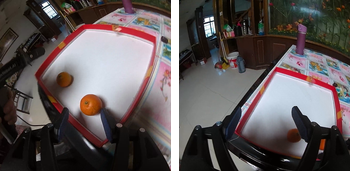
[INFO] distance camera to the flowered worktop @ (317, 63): 42 centimetres
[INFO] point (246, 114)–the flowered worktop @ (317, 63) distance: 50 centimetres
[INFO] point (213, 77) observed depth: 160 centimetres
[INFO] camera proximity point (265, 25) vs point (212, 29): point (265, 25)
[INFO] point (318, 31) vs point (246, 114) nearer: point (246, 114)
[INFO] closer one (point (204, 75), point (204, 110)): point (204, 110)
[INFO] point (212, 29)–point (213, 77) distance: 428 centimetres
